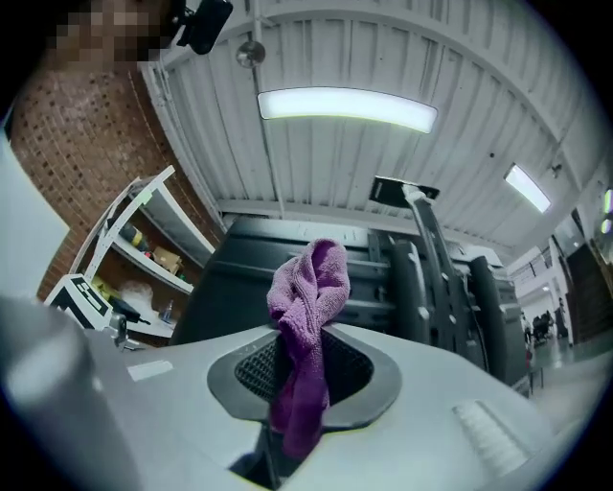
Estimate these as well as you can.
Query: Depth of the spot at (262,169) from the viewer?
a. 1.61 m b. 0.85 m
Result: a
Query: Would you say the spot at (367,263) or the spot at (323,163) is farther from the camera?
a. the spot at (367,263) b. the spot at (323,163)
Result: b
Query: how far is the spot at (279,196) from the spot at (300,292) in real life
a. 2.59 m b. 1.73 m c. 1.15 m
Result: b
